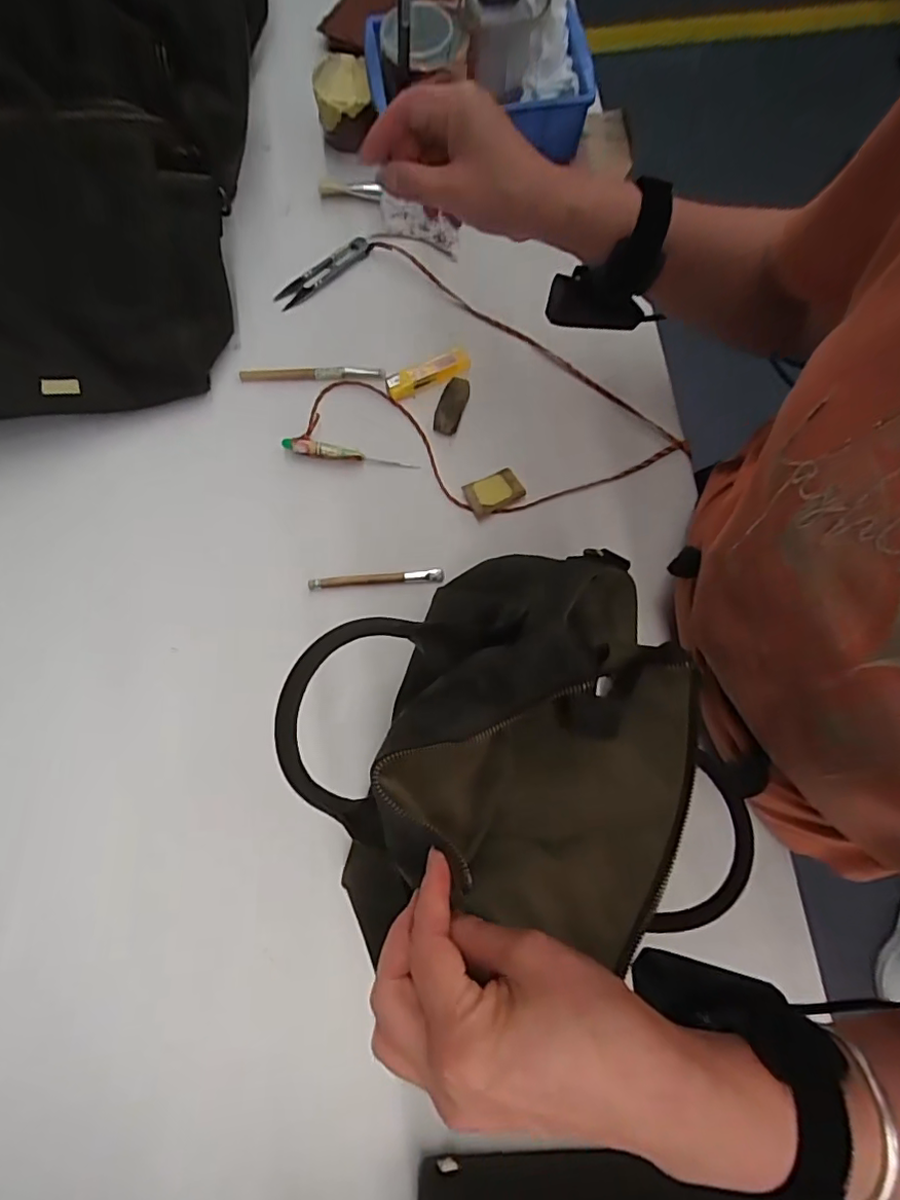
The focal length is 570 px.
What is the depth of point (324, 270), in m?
0.54
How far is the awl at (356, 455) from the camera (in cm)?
49.5
